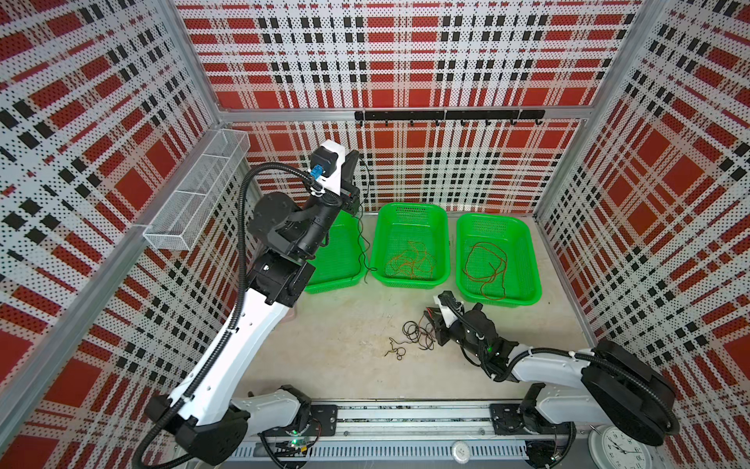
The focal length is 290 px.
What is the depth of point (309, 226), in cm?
43.8
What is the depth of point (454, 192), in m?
1.22
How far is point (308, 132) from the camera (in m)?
0.98
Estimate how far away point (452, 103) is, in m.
0.91
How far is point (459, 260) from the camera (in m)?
0.98
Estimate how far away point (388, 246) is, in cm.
111.9
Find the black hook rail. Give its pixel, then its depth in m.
(387, 117), 0.897 m
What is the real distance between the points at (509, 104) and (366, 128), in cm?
46.5
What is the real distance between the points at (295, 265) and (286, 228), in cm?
8.1
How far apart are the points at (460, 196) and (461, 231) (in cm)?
22.5
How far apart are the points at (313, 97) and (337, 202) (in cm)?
58.0
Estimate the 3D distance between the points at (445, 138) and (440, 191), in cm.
25.3
